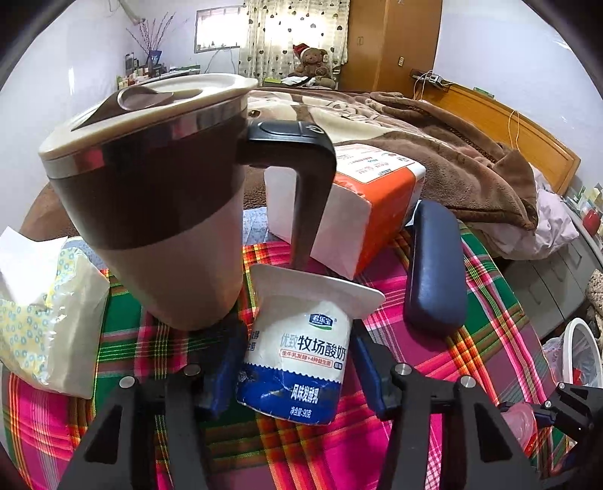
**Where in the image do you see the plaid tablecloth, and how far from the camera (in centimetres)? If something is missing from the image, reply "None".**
(x=471, y=358), 13.1 centimetres

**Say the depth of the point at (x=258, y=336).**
9.2 centimetres.

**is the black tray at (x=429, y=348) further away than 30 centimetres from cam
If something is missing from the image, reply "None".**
None

